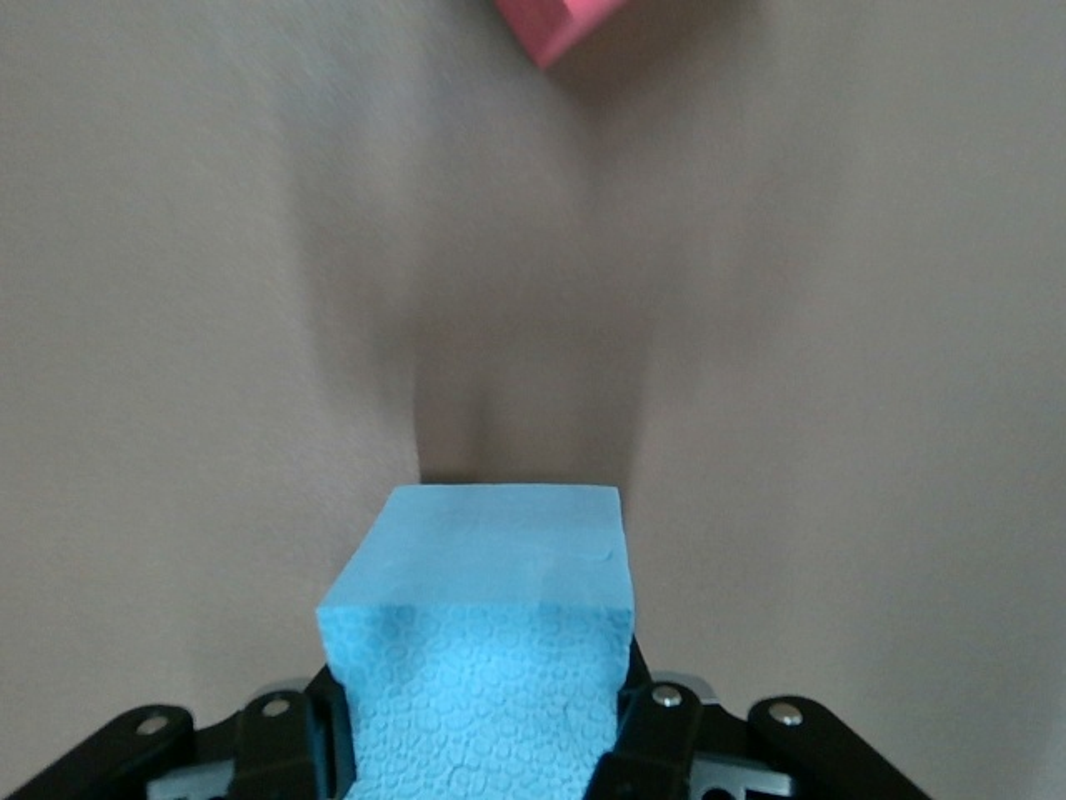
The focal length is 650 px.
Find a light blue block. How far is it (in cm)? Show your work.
Location: (475, 624)
Edges: (323, 642), (628, 642)
Apparent size = 628 − 323 = 305 px
True size ≈ 5.6 cm
Depth = focal length × true size ÷ apparent size = 650 × 5.6 ÷ 305 = 11.9 cm
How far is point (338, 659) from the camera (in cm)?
11.8
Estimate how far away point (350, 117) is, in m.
0.156
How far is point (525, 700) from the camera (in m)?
0.121
